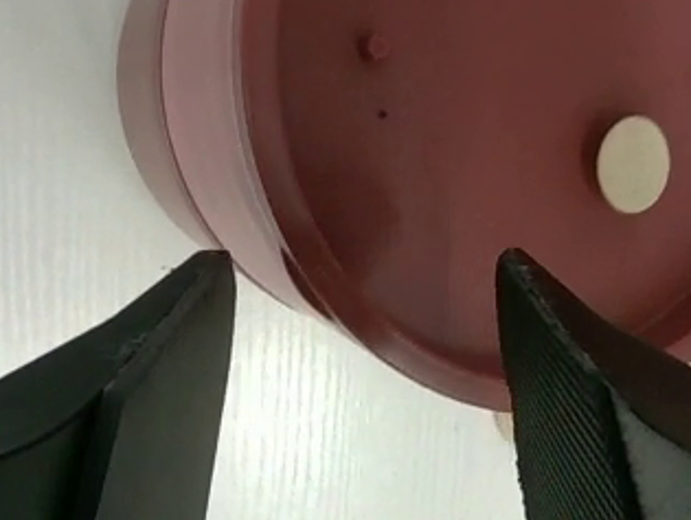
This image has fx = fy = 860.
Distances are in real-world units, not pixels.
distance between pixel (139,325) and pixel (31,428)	3.4 centimetres
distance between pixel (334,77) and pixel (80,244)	17.0 centimetres
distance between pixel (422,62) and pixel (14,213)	17.8 centimetres
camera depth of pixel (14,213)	28.7 centimetres
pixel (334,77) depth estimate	15.6 centimetres
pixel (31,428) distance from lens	7.7 centimetres
